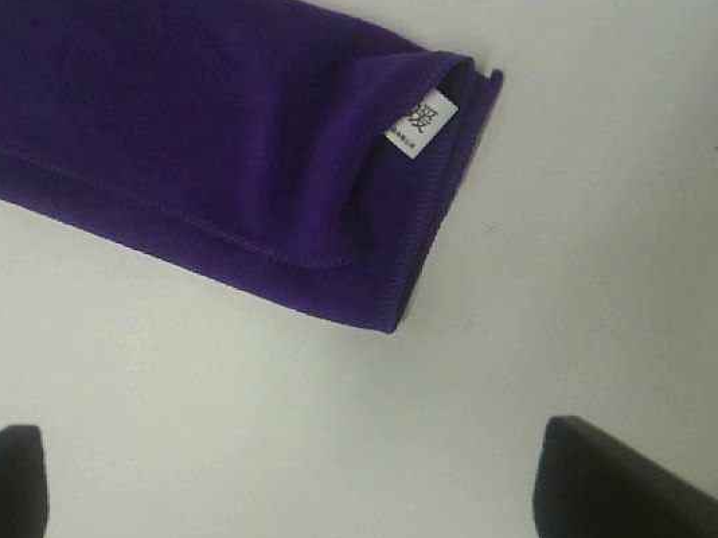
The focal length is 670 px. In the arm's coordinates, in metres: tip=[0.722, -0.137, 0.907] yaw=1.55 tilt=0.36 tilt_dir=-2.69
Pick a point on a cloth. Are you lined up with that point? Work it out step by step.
Cloth: at (202, 131)
Where the gripper would land: (345, 352)
Offset right in the image ≈ -0.061 m
Offset up in the image ≈ 0.092 m
Image right, in the arm's axes = (cos(yaw), sin(yaw)) = (cos(1.55), sin(1.55)) = (0.021, 1.000)
Image up, in the arm's axes = (-sin(yaw), cos(yaw)) = (-1.000, 0.021)
Move = offset right × image right + offset up × image up = -0.061 × (0.021, 1.000) + 0.092 × (-1.000, 0.021) = (-0.093, -0.059) m
Target = tip + move = (0.722, -0.137) + (-0.093, -0.059) = (0.629, -0.196) m
Length of the move = √((-0.093)² + (-0.059)²) = 0.110 m
Lined up (within 0.02 m)? 0.110 ≥ 0.02, so no
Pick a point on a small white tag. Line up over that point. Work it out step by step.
Small white tag: at (412, 133)
Where the gripper would land: (345, 352)
Offset right in the image ≈ 0.025 m
Offset up in the image ≈ 0.090 m
Image right, in the arm's axes = (cos(yaw), sin(yaw)) = (cos(1.55), sin(1.55)) = (0.021, 1.000)
Image up, in the arm's axes = (-sin(yaw), cos(yaw)) = (-1.000, 0.021)
Move = offset right × image right + offset up × image up = 0.025 × (0.021, 1.000) + 0.090 × (-1.000, 0.021) = (-0.089, 0.027) m
Target = tip + move = (0.722, -0.137) + (-0.089, 0.027) = (0.633, -0.110) m
Length of the move = √((-0.089)² + 0.027²) = 0.093 m
Lined up already (within 0.02 m)? 0.093 ≥ 0.02, so no
